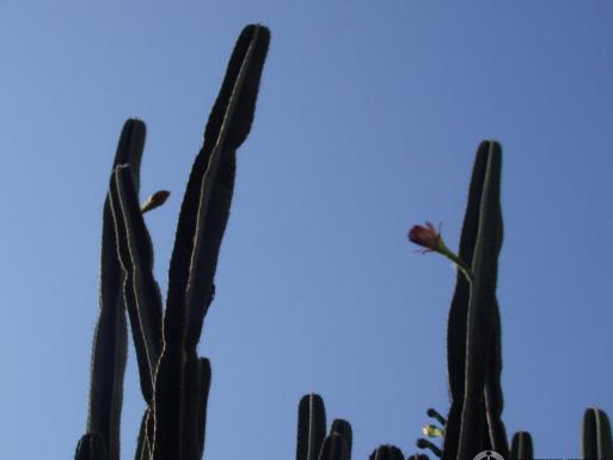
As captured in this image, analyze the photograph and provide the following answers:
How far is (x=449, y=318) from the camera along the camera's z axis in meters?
3.17

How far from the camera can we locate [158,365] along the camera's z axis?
2.88 meters

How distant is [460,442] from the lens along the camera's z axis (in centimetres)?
301

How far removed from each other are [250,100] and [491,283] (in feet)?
3.02

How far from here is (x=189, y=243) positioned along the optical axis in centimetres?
301

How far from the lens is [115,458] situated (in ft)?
10.8

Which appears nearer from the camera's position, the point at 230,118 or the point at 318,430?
the point at 230,118

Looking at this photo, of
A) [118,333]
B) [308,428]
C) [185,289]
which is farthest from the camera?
[308,428]

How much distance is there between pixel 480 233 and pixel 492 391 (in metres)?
0.51

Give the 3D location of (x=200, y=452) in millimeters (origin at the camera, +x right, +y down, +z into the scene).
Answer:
(-292, 609, 2912)

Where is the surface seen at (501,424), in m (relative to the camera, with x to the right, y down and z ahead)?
(0.54, 0.54, 2.97)

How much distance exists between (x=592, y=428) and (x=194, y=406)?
155cm

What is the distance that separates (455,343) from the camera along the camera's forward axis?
3130 millimetres

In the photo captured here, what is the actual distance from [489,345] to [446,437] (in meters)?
0.29

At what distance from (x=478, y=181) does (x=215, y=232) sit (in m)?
0.92

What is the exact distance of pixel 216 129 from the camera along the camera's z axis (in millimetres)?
3242

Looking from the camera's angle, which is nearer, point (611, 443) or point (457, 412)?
point (457, 412)

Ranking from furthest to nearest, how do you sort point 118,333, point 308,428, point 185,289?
point 308,428 > point 118,333 > point 185,289

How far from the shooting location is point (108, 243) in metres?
3.63

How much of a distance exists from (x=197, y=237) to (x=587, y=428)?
5.29 ft

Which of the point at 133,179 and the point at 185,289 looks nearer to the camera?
the point at 185,289

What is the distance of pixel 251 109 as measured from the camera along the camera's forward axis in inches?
129

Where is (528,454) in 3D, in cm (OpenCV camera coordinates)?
(72, 73, 346)
